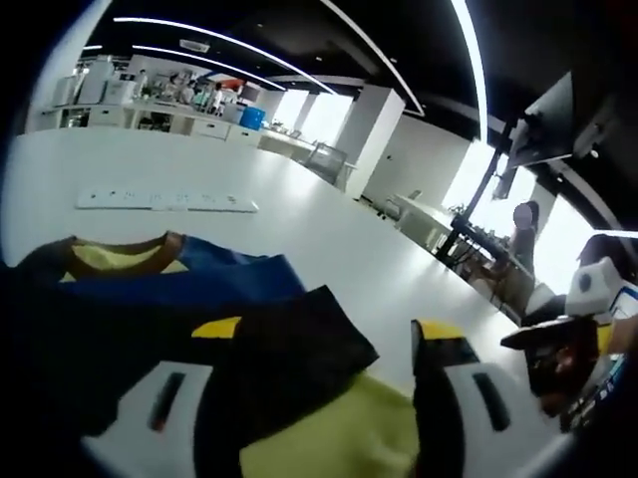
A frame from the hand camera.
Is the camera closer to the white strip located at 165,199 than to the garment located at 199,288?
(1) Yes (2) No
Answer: 2
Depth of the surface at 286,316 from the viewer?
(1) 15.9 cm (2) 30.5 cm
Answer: 1
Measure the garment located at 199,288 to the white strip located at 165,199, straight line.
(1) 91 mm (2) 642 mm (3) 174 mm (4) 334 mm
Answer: 3
